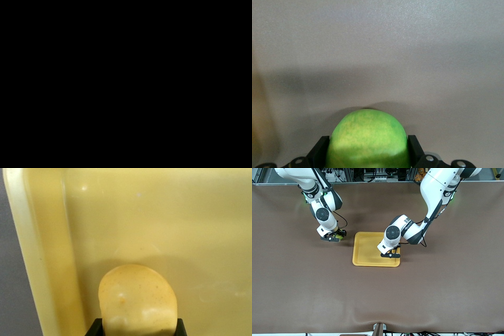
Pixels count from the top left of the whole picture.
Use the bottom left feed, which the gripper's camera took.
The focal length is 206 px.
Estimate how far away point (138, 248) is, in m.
0.168
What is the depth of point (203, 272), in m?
0.176
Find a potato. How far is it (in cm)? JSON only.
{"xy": [136, 312], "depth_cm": 12.1}
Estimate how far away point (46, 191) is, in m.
0.142
